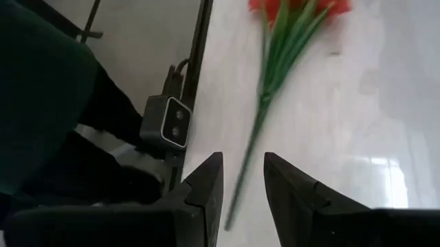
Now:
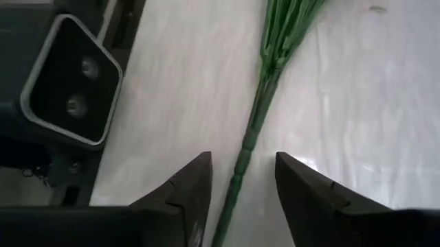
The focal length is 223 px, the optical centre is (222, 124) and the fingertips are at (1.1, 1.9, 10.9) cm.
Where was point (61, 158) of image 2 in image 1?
[170, 153]
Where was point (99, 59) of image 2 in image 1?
[182, 110]
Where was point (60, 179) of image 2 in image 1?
[169, 163]
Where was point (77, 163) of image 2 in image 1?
[175, 156]
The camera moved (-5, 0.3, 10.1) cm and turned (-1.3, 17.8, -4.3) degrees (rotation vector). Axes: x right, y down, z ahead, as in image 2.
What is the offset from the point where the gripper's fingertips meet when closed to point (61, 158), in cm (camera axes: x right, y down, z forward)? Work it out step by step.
Same point in image 1: (170, 153)
Lens distortion: small
Corrected for the turn = (170, 153) rotated by (1.3, -17.8, 4.3) degrees = (86, 144)
Disparity in x = 86 - 61 = 25 px
Pixels from centre = 86 - 222 = -136 px
Depth = (focal length * move right - pixels from centre * move ahead) / disparity = (223 * (-5) - (-136) * 10.1) / 25 = (-1115 - (-1373.6)) / 25 = 258.6 / 25 = 10.3 cm
Right of the camera = (x - centre x) * depth / focal length = (61 - 222) * 10.3 / 223 = -7.4 cm
Down from the camera = (y - centre y) * depth / focal length = (158 - 124) * 10.3 / 223 = 1.6 cm
Offset = (right, down, depth) - fingertips = (-7.4, 1.6, 10.3) - (1.1, 1.9, 10.9) = (-8.5, -0.3, -0.6) cm
Between the fingers? no
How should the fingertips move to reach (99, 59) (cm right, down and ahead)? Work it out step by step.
Same point in image 1: (182, 110)
Lens distortion: small
Corrected for the turn = (182, 110) rotated by (1.3, -17.8, 4.3) degrees = (105, 97)
Disparity in y = 97 - 59 = 38 px
Pixels from centre = 97 - 124 = -27 px
Depth = (focal length * move down - pixels from centre * move ahead) / disparity = (223 * 0.3 - (-27) * 10.1) / 38 = (66.9 - (-272.7)) / 38 = 339.6 / 38 = 8.9 cm
Right of the camera = (x - centre x) * depth / focal length = (99 - 222) * 8.9 / 223 = -4.9 cm
Down from the camera = (y - centre y) * depth / focal length = (59 - 124) * 8.9 / 223 = -2.6 cm
Offset = (right, down, depth) - fingertips = (-4.9, -2.6, 8.9) - (1.1, 1.9, 10.9) = (-6.0, -4.5, -2.0) cm
Between the fingers? no
